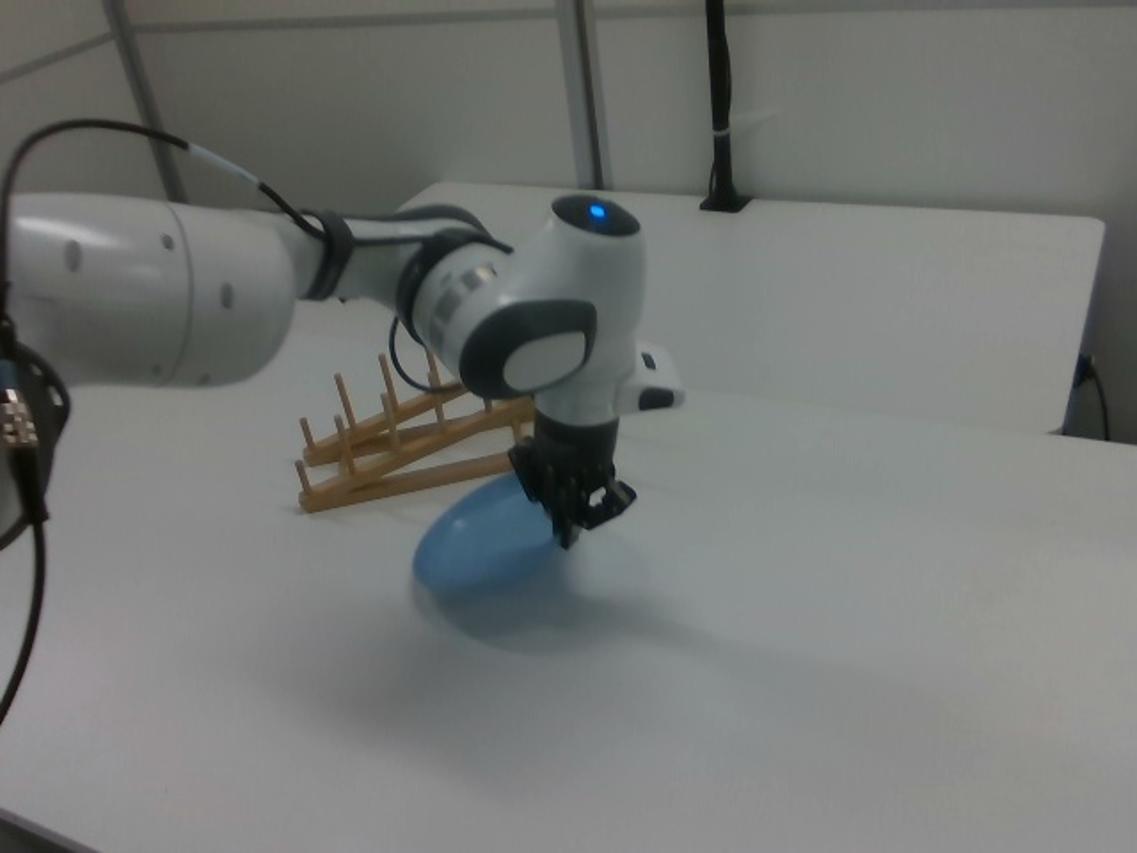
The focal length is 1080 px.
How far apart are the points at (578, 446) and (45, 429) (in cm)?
46.3
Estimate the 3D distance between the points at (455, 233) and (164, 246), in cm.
27.0
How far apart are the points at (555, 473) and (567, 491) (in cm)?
2.0
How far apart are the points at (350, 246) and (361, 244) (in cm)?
1.0
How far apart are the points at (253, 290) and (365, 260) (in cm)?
18.7
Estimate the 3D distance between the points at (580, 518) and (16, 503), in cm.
55.3
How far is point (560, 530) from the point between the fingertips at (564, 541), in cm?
1.8
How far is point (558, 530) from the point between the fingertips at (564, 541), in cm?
2.1
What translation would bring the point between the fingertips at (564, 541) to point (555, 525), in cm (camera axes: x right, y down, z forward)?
-0.8, -1.7, -2.2
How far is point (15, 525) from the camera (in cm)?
53.2
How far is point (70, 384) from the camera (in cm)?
59.4
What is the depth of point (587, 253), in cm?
78.4
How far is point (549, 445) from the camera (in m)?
0.921
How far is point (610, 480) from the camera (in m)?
0.957
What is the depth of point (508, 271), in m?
0.782
